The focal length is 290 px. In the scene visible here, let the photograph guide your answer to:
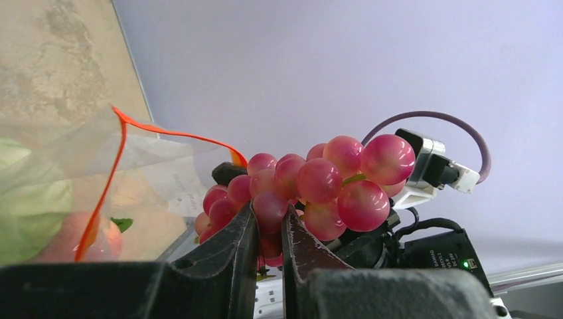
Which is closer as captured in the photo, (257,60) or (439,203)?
(257,60)

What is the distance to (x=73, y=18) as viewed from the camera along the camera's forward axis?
0.458 m

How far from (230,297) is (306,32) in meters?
0.640

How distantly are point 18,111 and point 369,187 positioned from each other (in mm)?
413

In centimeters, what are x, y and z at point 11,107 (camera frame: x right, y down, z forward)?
(-31.5, -6.1, 32.6)

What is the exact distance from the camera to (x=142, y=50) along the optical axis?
0.651 metres

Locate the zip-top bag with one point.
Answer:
(159, 180)

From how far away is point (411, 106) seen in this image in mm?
639

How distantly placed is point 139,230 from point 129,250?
4.2 cm

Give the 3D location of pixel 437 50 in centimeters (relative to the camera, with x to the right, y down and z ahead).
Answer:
(32.7, -23.6, 61.2)

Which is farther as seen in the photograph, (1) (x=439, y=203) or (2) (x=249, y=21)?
(1) (x=439, y=203)

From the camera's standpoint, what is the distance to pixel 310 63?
634 mm

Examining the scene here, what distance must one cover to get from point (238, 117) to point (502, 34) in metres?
0.596

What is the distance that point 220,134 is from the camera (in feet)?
2.222

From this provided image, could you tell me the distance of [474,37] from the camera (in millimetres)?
602

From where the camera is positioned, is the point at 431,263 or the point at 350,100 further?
the point at 350,100

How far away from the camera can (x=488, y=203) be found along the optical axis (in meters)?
0.678

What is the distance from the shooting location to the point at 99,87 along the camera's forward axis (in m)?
0.478
